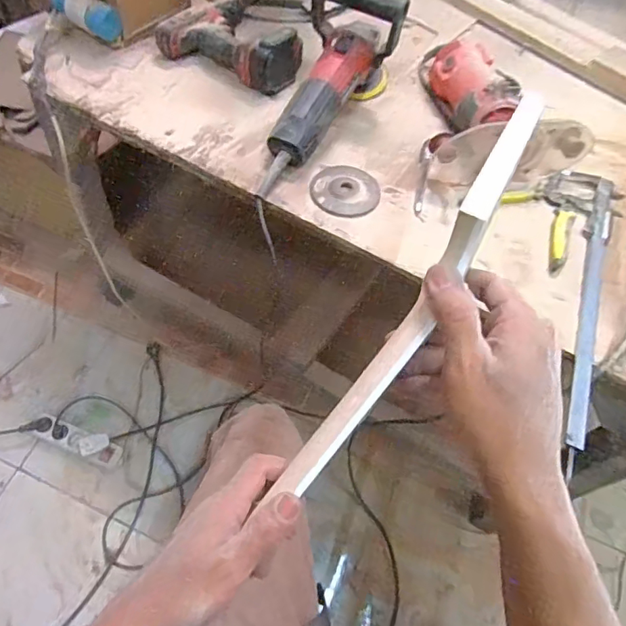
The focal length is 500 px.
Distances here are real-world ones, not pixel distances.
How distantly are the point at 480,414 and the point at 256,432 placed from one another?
0.45 m

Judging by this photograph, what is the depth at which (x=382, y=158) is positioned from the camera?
68.9 cm

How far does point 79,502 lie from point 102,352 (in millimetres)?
366

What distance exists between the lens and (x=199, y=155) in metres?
0.66

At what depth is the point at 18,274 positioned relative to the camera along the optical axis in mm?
1360

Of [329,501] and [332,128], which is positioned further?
[329,501]

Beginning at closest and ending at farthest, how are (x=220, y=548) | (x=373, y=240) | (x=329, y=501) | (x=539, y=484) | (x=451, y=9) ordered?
(x=539, y=484)
(x=220, y=548)
(x=373, y=240)
(x=451, y=9)
(x=329, y=501)

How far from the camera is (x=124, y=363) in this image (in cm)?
121.5

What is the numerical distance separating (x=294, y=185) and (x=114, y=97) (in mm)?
319

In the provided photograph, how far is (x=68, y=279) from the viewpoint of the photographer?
1.37 metres

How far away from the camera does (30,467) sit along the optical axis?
1063mm

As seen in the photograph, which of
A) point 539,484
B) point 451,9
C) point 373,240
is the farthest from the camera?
point 451,9

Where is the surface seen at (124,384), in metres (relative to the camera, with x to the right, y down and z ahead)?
(-0.473, 0.177, 1.190)

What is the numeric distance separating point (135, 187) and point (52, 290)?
0.48 meters

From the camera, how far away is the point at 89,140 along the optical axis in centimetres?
97.6

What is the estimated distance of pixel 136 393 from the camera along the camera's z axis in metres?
1.18

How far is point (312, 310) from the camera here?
43.18 inches

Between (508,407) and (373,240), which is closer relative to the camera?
(508,407)

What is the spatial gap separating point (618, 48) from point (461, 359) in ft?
2.61

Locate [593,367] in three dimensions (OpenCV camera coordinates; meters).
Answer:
(0.283, 0.056, 0.544)

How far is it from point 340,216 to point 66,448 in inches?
33.82

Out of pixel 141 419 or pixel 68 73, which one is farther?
pixel 141 419

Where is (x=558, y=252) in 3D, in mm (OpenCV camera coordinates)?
(284, -72, 622)
